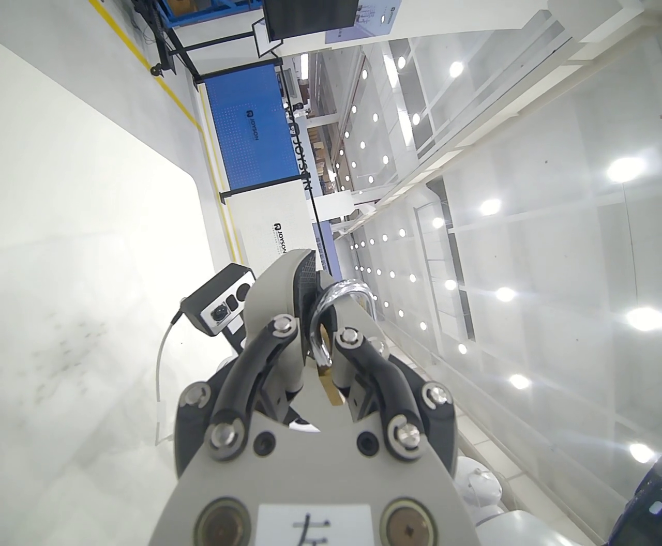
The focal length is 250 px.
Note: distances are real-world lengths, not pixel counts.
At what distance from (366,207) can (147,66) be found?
240.52 inches

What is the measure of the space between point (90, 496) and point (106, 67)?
2.056 m

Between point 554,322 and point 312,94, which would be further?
point 312,94

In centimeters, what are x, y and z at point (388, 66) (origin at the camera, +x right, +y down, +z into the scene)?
(154.7, -483.5, 558.3)

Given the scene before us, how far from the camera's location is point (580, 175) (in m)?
3.408

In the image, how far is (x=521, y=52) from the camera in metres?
3.552

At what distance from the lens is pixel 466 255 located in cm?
560.9

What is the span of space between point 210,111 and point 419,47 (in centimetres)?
502.6

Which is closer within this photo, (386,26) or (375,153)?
(386,26)

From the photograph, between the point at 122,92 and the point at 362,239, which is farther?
the point at 362,239

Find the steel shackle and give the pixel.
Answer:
[332, 296]

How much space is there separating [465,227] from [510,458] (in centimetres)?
536.4

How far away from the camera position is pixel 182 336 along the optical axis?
468 mm

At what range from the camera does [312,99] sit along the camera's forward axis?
7.043 meters

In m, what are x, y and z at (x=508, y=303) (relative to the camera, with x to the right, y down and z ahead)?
(3.804, 0.626, 4.933)

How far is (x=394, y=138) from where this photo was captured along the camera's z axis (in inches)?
237.86

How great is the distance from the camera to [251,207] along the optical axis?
3.219 meters

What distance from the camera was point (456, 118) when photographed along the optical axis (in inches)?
190.70
